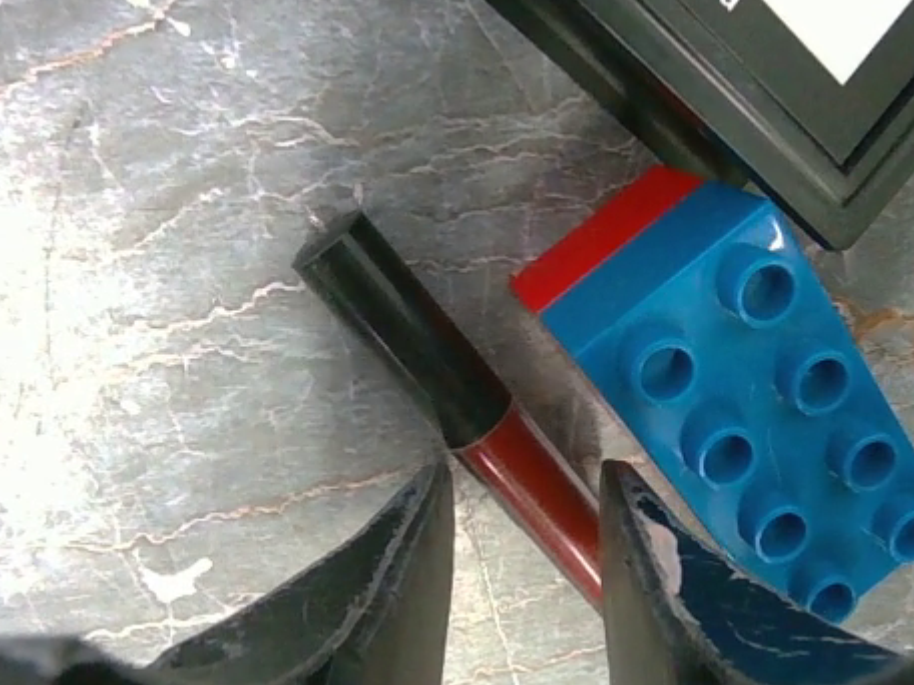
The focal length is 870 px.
Could you say which is larger in real life, the blue brick at x=698, y=327 or the black cap at x=351, y=267?
The blue brick
To bring the blue brick at x=698, y=327 to the black cap at x=351, y=267, should the robot move it toward the left or the right side of the image?
Left
